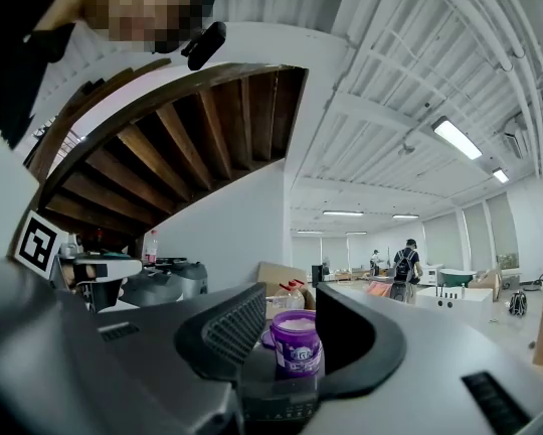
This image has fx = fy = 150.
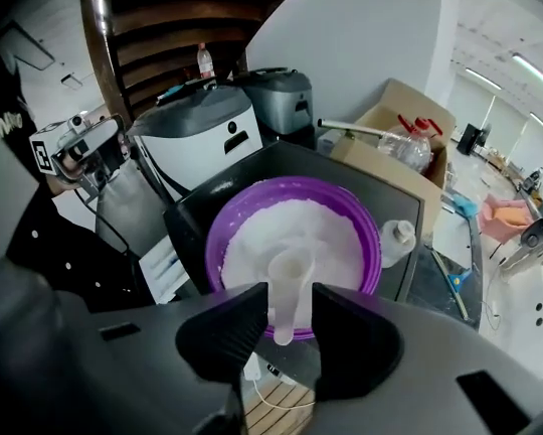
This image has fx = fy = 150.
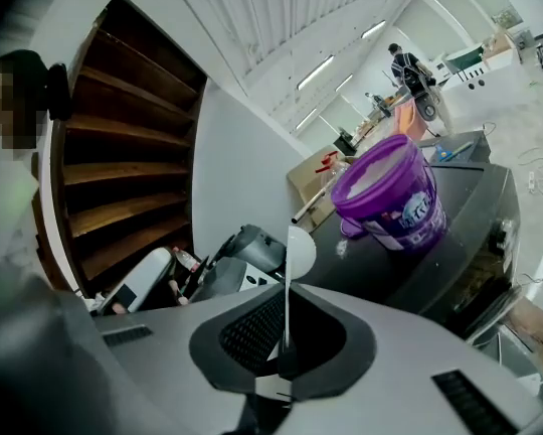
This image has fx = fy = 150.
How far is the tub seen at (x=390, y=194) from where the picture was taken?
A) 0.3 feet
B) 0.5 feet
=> B) 0.5 feet
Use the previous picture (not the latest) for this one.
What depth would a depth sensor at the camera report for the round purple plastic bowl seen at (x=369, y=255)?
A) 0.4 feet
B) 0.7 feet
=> A) 0.4 feet
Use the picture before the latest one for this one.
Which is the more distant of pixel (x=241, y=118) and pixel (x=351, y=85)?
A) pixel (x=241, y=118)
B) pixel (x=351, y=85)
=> B) pixel (x=351, y=85)
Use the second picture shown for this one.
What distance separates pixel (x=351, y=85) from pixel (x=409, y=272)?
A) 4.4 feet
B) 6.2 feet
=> A) 4.4 feet
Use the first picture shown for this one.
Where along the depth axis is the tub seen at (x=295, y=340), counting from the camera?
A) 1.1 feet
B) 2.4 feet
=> A) 1.1 feet
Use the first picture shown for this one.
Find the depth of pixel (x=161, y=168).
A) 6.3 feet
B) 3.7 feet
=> B) 3.7 feet
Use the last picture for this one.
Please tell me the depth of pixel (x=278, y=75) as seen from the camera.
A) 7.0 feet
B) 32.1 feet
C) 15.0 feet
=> A) 7.0 feet
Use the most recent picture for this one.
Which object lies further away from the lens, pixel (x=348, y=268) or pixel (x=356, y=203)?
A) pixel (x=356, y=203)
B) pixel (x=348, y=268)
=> B) pixel (x=348, y=268)
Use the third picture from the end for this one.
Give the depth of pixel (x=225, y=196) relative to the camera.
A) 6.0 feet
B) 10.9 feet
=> A) 6.0 feet
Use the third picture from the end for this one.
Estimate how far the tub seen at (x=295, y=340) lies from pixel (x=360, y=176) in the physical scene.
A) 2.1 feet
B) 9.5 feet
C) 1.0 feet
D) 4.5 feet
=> B) 9.5 feet
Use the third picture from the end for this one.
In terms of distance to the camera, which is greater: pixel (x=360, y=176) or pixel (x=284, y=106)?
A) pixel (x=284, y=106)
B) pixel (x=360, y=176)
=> B) pixel (x=360, y=176)
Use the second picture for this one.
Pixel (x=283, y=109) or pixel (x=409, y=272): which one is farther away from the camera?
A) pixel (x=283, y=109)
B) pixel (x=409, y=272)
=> A) pixel (x=283, y=109)
